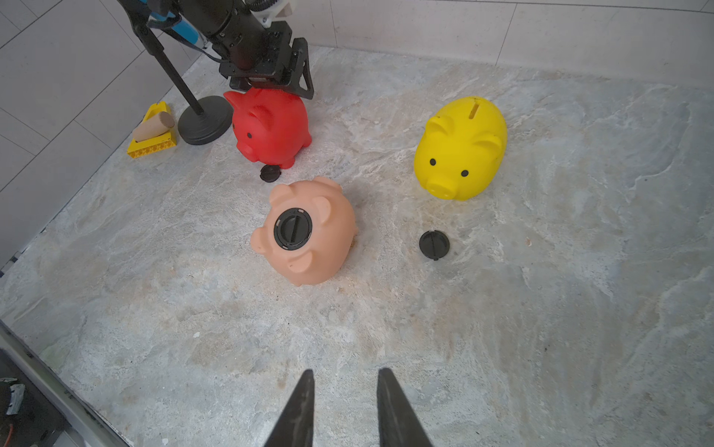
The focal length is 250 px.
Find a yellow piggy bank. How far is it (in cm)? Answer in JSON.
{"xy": [462, 145], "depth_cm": 27.1}
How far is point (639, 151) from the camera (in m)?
0.337
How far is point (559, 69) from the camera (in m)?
0.422
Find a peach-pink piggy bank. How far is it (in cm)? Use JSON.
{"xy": [303, 239], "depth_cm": 26.2}
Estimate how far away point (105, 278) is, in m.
0.403
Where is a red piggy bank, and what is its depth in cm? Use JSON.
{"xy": [269, 112], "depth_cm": 36.0}
